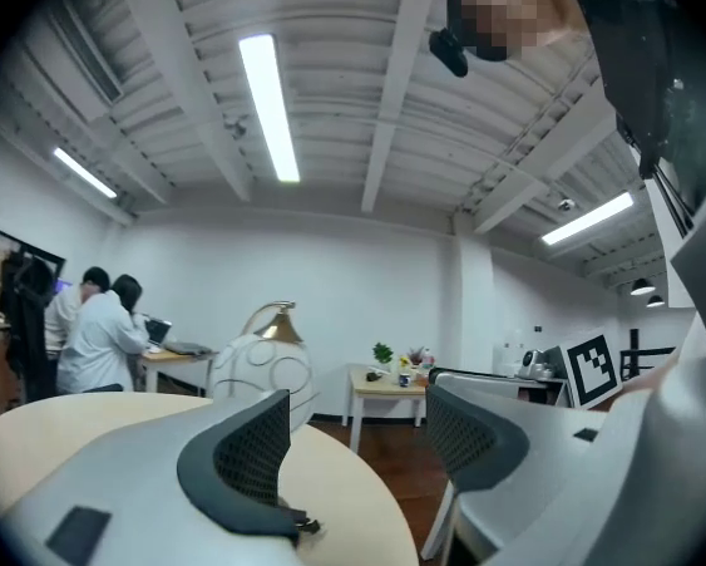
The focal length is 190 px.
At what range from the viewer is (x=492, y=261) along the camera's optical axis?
273.5 cm

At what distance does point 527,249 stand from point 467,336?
243.7 cm

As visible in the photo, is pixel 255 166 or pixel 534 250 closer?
pixel 255 166

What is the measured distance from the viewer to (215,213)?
8.104ft

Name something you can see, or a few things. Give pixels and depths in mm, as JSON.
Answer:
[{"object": "lamp", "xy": [258, 359], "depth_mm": 171}]

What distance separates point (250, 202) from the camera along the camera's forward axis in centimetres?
244.7

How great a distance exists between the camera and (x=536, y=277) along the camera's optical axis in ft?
9.082

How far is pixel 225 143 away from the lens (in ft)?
5.286

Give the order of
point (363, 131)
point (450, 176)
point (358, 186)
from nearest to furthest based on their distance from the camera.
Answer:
point (363, 131)
point (450, 176)
point (358, 186)

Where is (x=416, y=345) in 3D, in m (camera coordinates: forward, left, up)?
(2.300, -0.830, -0.814)

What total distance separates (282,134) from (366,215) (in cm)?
155.5

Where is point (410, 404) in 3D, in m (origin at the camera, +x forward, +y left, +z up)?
(2.087, -0.732, -1.557)

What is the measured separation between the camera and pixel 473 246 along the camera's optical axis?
2449 mm

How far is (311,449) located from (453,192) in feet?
9.774

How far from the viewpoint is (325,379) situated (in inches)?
82.87

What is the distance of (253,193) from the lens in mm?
2482

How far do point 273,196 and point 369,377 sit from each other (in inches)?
102.02

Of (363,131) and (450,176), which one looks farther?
(450,176)
